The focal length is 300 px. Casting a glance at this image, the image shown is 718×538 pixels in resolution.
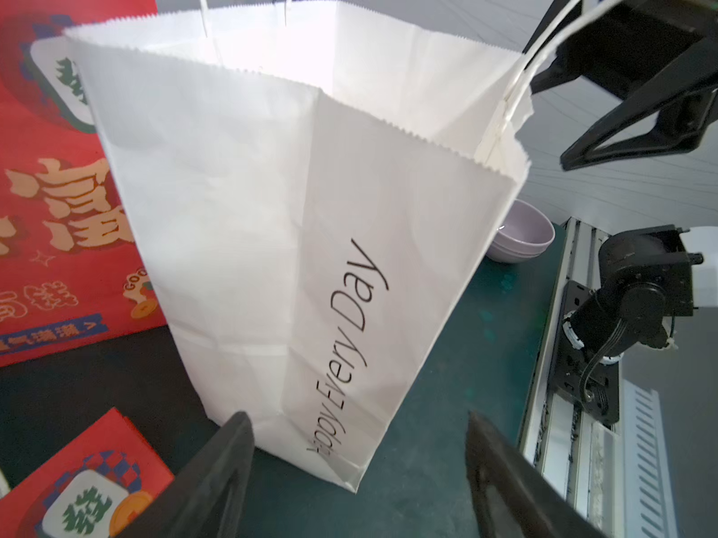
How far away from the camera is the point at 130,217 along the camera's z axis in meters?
0.117

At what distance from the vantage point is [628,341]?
33.3 centimetres

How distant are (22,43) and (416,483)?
14.69 inches

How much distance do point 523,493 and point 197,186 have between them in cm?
12.5

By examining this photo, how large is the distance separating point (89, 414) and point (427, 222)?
1.057 feet

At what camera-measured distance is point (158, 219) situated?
0.383 feet

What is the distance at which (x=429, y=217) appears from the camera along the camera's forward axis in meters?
0.087

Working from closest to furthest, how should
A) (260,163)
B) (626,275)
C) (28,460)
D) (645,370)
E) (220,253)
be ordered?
(260,163) < (220,253) < (28,460) < (626,275) < (645,370)

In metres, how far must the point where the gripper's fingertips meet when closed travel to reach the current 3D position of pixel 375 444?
0.091

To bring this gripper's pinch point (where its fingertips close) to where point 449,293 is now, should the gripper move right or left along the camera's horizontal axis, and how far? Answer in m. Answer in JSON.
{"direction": "right", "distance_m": 0.029}

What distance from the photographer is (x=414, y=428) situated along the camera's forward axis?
291 millimetres

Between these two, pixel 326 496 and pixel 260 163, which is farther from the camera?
pixel 326 496

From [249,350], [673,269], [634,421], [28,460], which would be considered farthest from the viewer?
[634,421]

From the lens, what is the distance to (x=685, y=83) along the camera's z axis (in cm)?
16.1

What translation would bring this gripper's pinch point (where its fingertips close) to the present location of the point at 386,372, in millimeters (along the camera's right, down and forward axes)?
(12, -5, 37)

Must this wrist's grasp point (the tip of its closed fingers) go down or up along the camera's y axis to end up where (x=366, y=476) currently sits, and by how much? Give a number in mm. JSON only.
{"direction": "down", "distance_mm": 115}

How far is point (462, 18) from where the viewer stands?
536 mm

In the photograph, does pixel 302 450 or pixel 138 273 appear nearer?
pixel 302 450

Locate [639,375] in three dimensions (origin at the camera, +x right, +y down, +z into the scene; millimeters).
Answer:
(344, 122, 375)

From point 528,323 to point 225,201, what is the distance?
1.356 ft

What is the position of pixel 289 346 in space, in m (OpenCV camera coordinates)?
(-0.037, 0.039, 0.162)

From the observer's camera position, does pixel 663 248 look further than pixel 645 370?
No

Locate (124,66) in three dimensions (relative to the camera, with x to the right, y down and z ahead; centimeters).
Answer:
(-6.6, -5.4, 8.4)

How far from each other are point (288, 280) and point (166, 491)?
0.081 meters

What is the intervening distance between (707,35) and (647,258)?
0.603ft

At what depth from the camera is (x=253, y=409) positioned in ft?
0.674

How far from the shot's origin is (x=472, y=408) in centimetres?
31.5
